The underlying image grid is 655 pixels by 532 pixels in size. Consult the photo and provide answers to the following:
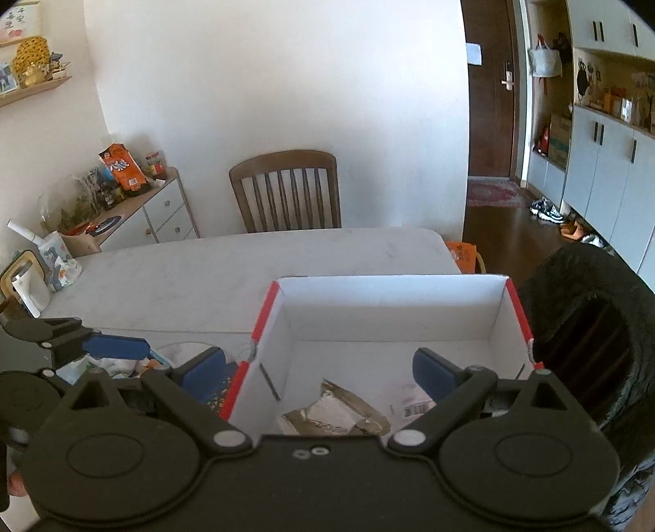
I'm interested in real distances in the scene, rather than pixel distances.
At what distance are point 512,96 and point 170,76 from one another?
277.1 centimetres

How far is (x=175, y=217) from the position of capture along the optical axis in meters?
1.238

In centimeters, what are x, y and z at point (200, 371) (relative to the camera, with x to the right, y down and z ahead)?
(-4.4, 3.3, 10.2)

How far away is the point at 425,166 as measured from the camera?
3.763 feet

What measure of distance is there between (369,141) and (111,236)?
1.017 m

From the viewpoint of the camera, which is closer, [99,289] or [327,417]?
[327,417]

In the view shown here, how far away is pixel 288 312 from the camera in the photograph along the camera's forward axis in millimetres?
384

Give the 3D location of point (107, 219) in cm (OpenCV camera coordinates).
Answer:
(-81.5, -23.5, 94.4)

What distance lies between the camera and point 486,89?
2.060m

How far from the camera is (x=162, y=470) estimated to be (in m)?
0.042

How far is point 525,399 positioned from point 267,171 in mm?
1241

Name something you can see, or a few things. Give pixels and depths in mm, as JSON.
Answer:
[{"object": "brown slatted wooden chair", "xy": [287, 192], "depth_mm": 1267}]

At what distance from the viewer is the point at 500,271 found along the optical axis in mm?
1608

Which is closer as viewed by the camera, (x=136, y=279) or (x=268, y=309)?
(x=268, y=309)

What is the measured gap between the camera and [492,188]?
2408 millimetres

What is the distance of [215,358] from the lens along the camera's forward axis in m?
0.113

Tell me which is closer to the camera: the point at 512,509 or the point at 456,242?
the point at 512,509

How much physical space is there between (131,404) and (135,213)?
1.136 meters
